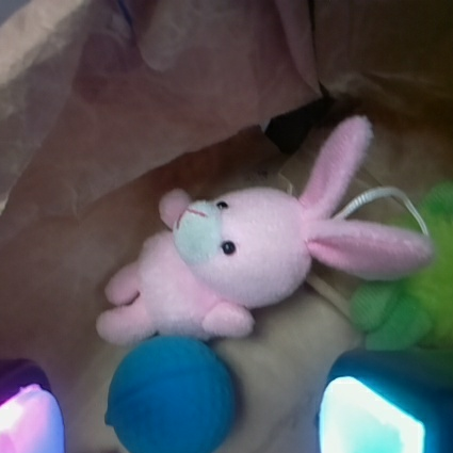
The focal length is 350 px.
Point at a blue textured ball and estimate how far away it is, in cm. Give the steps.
Location: (172, 401)
Edges: (126, 355), (217, 446)
Size in the image = sqrt((217 - 126)^2 + (446 - 355)^2) = 129 px
Actual size ≈ 3.9 cm
Depth = focal length * actual size / size in the image = 350 * 3.9 / 129 = 10.6 cm
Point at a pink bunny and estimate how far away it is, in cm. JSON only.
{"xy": [228, 262], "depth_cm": 10.0}
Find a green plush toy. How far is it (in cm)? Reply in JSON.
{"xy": [452, 281], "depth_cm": 9.8}
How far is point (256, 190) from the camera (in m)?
0.11
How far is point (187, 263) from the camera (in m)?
0.11
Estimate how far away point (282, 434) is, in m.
0.12
